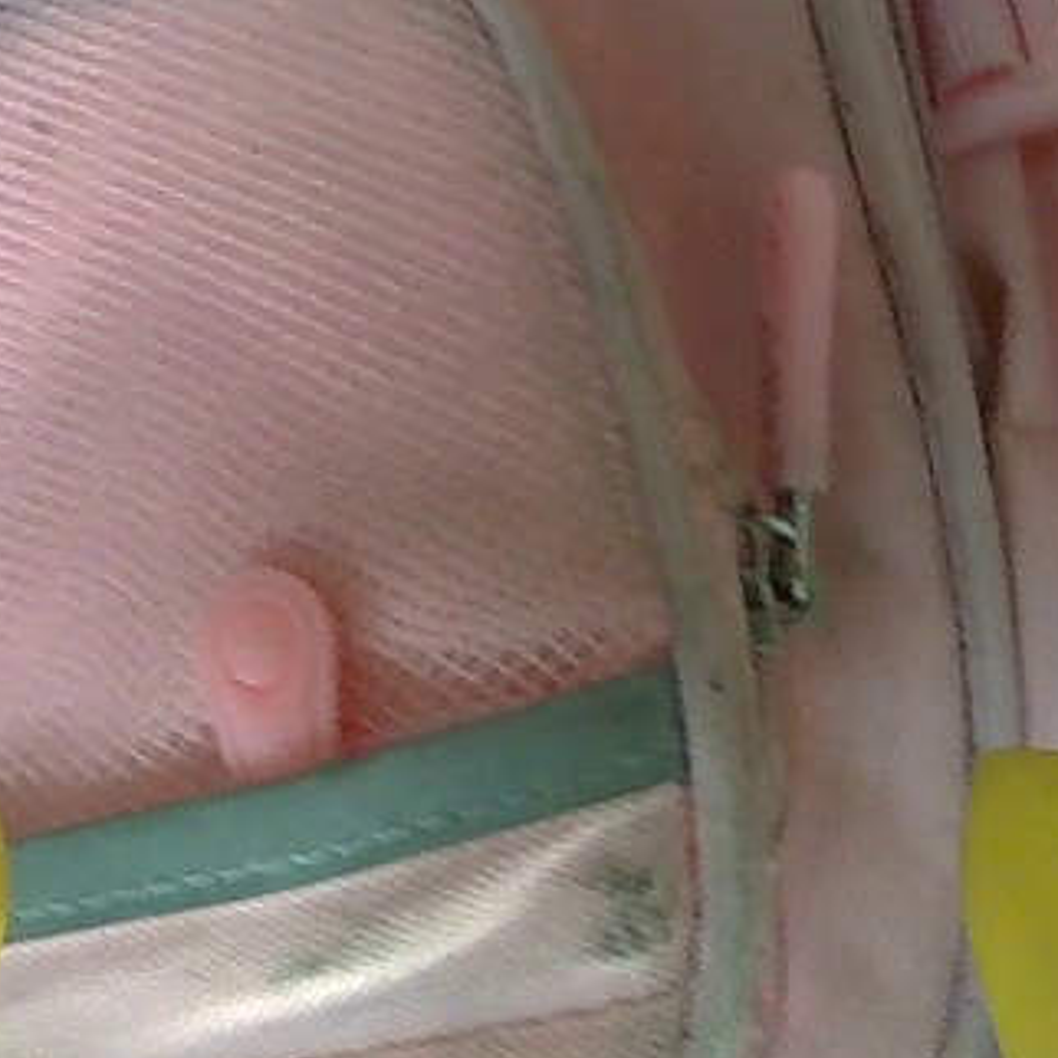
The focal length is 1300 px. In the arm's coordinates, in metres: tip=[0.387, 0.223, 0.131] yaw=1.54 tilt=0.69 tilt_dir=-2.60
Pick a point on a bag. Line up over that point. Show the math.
Bag: at (435, 231)
Going straight down, the gripper lands at: (545, 788)
Gap right in the picture ≈ -0.010 m
Gap up in the picture ≈ 0.048 m
Picture right, in the arm's axes = (cos(yaw), sin(yaw)) = (cos(1.54), sin(1.54)) = (0.031, 1.000)
Picture up, in the arm's axes = (-sin(yaw), cos(yaw)) = (-1.000, 0.031)
Move = gap right · picture right + gap up · picture up = -0.010 · (0.031, 1.000) + 0.048 · (-1.000, 0.031) = (-0.048, -0.009) m
New position = tip + move = (0.387, 0.223) + (-0.048, -0.009) = (0.339, 0.214) m
Length of the move = √((-0.048)² + (-0.009)²) = 0.049 m
Lined up to begin with (within 0.02 m)? 0.049 ≥ 0.02, so no
